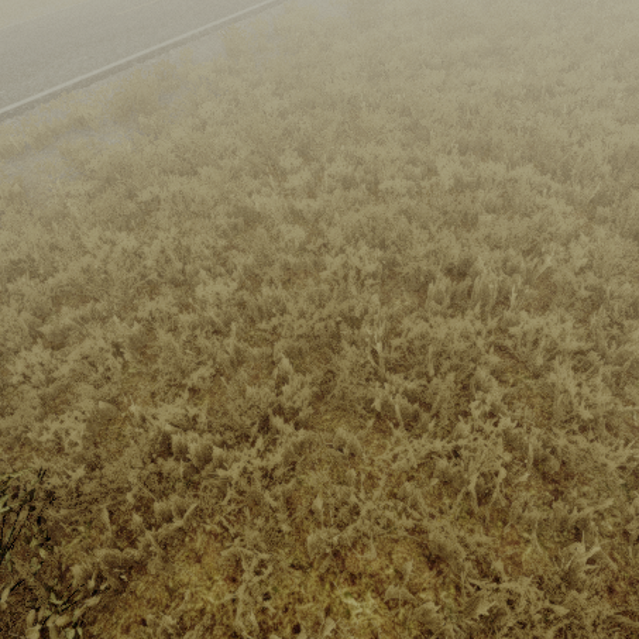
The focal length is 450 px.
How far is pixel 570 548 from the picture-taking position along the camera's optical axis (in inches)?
133

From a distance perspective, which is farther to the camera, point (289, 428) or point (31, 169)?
point (31, 169)

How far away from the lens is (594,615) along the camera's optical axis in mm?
2870

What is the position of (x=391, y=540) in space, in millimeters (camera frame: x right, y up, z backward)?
(533, -1674, -3669)

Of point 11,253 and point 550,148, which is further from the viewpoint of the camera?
point 550,148

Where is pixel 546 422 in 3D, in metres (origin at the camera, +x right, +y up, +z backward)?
(1.97, -0.88, -4.19)

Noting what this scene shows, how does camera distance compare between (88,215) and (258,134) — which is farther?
(258,134)

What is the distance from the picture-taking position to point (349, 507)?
3.60m

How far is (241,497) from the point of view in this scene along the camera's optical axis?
3674 mm

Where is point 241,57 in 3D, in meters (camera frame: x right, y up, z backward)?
(-1.79, 6.01, -9.73)

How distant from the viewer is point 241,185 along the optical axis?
6215 mm

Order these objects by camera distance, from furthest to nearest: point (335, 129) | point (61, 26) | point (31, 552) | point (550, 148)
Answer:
point (61, 26)
point (335, 129)
point (550, 148)
point (31, 552)

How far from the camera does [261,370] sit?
4712 millimetres

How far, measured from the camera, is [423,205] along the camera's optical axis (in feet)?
19.4

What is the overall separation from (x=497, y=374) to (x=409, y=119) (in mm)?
5014

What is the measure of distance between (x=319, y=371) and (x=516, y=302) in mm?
2220

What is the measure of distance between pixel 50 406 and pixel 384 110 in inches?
251

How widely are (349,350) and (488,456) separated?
1.43m

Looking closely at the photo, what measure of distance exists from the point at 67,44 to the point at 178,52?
336cm

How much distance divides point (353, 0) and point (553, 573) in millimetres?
13130

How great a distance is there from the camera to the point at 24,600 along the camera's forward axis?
138 inches

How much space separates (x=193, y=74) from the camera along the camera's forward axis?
28.0 feet

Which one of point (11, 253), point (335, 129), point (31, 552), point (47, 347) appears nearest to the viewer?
point (31, 552)
